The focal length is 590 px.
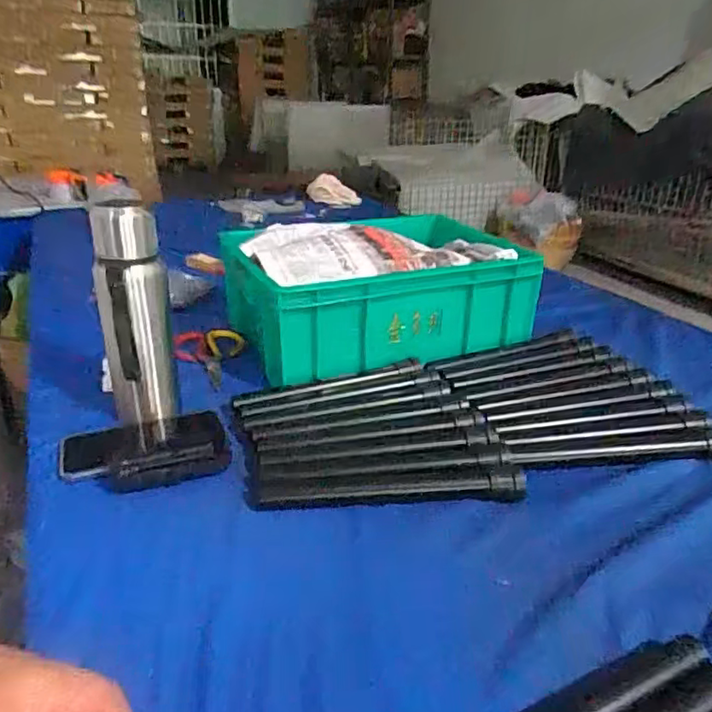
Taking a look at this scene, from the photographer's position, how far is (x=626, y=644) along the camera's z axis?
41.2 centimetres

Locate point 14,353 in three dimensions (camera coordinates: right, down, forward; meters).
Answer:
(-0.775, -0.005, 1.341)

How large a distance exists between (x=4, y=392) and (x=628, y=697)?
1381 mm

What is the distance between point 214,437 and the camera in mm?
640

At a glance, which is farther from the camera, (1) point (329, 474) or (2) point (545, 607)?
(1) point (329, 474)

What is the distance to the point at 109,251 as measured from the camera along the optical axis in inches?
23.69

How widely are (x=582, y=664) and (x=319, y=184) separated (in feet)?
5.125

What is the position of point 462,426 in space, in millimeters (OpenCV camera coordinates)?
(116, 77, 640)

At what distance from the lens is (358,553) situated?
0.509 metres

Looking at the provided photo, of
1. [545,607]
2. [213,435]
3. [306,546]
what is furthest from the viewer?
[213,435]

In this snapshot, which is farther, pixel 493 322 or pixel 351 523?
pixel 493 322

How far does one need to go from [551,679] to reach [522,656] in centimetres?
2.3

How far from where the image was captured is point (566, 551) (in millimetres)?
489

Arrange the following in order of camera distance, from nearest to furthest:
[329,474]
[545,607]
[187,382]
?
[545,607]
[329,474]
[187,382]

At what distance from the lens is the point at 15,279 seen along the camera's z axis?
1.323m

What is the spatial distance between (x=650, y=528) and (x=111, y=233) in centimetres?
57.7

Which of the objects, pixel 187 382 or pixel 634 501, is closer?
pixel 634 501

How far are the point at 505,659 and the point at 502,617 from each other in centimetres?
3.5

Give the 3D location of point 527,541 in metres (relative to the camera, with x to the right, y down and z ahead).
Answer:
(0.147, 0.159, 0.501)

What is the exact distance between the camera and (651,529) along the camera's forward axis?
515mm

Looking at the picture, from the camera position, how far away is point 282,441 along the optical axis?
0.618 m

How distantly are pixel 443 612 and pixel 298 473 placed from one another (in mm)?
194

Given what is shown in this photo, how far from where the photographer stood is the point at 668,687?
366 mm
